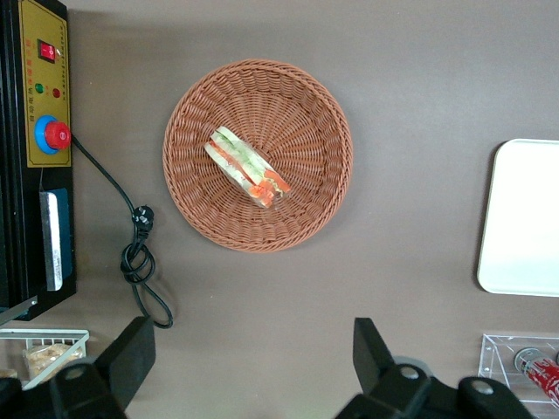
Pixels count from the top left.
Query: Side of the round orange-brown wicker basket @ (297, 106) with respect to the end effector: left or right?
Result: Right.
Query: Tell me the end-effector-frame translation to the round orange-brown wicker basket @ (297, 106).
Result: 1.6 inches right; 6.3 inches up; 16.3 inches forward.
